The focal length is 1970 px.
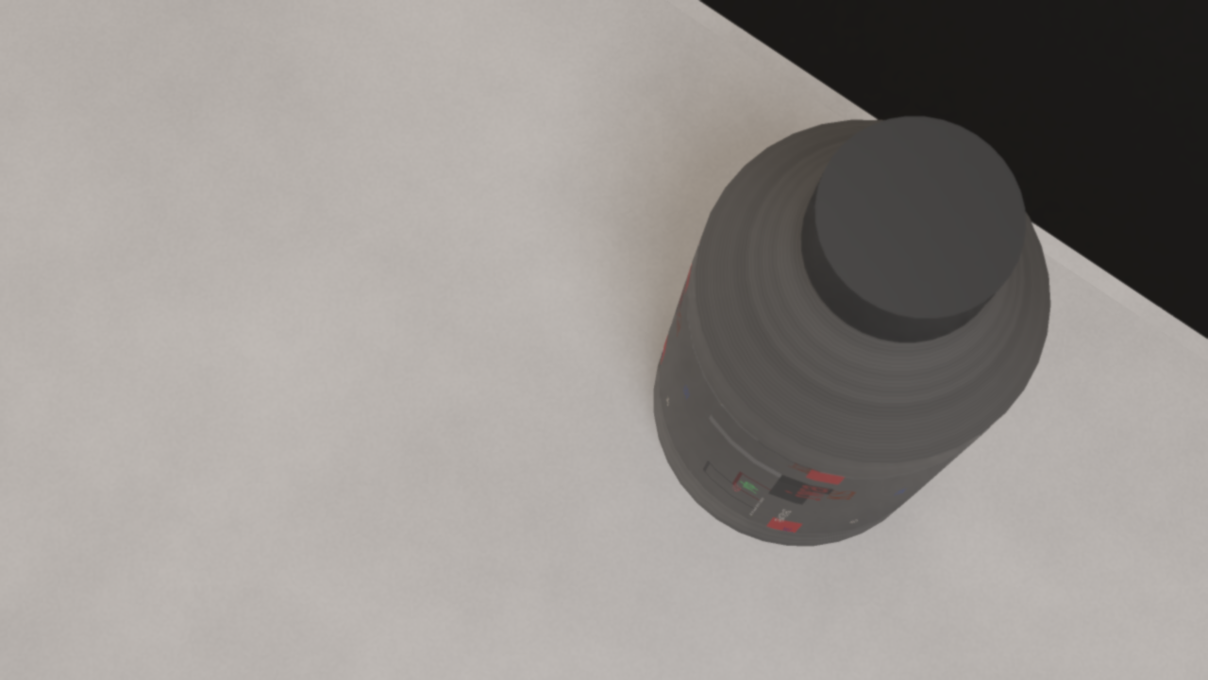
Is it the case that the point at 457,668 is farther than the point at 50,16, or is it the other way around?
the point at 50,16

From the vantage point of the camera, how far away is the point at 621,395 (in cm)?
38.6

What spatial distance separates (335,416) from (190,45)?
0.272 feet

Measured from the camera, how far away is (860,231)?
0.906ft

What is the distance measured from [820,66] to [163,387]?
1139mm

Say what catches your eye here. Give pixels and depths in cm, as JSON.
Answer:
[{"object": "bottle", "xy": [848, 327], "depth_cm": 28.8}]

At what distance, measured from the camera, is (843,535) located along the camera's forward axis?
1.226ft

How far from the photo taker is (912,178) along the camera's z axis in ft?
0.914

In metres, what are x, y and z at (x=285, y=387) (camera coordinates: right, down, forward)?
(-0.062, 0.009, 0.383)

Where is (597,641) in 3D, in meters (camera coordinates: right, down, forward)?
(-0.001, 0.057, 0.373)

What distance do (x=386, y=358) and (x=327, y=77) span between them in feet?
0.197

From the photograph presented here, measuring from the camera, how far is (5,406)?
0.379m

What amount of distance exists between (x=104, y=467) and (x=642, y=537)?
0.341 feet

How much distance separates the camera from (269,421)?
0.381 meters

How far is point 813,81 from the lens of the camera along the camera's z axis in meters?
0.406

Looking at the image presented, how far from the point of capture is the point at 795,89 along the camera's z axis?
40.5cm
